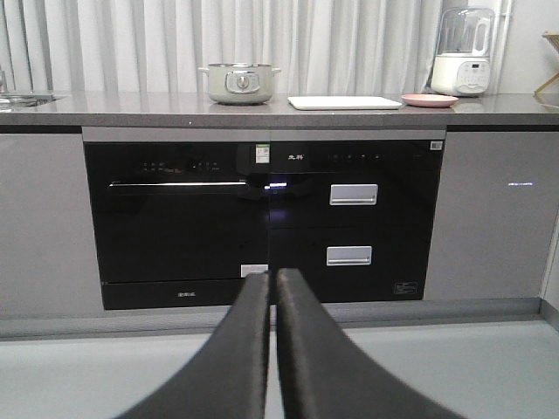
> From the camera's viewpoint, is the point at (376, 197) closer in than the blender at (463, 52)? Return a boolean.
True
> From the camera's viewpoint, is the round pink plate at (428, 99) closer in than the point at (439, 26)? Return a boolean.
True
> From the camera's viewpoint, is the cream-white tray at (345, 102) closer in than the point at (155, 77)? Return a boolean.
True
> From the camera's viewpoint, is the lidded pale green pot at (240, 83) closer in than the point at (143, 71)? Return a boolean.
True
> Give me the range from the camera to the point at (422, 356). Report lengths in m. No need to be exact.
Around 1.52 m.
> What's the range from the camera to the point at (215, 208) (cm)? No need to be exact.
The point at (215, 208) sits about 146 cm away.
